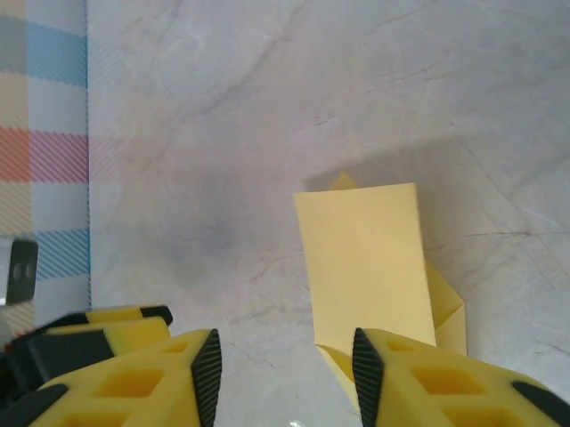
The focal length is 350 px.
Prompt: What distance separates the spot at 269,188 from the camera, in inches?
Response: 10.1 inches.

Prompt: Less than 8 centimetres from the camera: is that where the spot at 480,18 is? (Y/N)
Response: N.

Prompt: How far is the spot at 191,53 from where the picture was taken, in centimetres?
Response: 32.9 centimetres.

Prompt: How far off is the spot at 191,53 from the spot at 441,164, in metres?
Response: 0.262 metres.

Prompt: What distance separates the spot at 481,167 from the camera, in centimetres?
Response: 15.5 centimetres.

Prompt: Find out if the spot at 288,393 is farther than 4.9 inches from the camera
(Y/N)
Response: Y.

